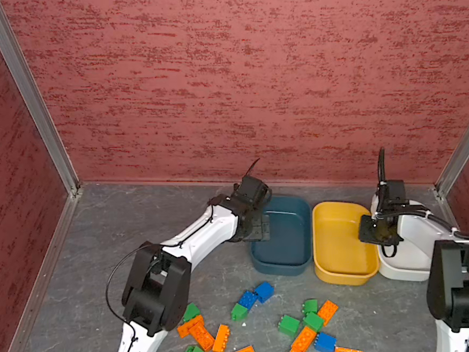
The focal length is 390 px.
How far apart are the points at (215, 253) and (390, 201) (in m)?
0.473
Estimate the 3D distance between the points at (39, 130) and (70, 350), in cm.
60.7
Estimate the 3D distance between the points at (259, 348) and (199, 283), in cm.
23.2
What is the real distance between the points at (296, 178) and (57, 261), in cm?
75.7
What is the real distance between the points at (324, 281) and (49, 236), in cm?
81.8
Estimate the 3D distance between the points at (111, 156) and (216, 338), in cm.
66.0
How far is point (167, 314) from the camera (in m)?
0.614
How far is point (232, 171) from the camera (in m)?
1.237
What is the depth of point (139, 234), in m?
1.116
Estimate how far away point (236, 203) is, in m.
0.789
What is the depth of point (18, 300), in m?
0.998
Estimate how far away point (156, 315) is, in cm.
62.1
